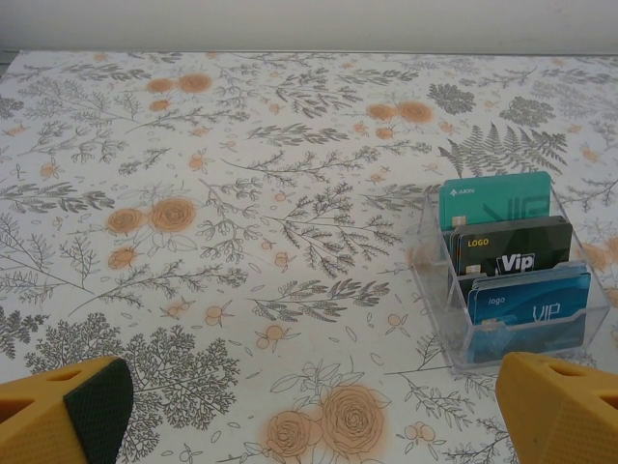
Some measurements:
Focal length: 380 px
(1) What is the distance between the camera and point (58, 411)? Measure in millimeters.
Solution: 70 mm
(2) What is the distance between the camera and point (369, 134)? Measure in millimeters.
Solution: 414 mm
(3) What is the distance between the camera and point (420, 277)? Measure in millimeters.
Solution: 299 mm
(4) What is the distance between the camera and point (183, 244)? Measure in millimeters.
Solution: 319 mm
(5) What is the distance between the camera and point (38, 252)? Measure in millimeters.
Solution: 308 mm
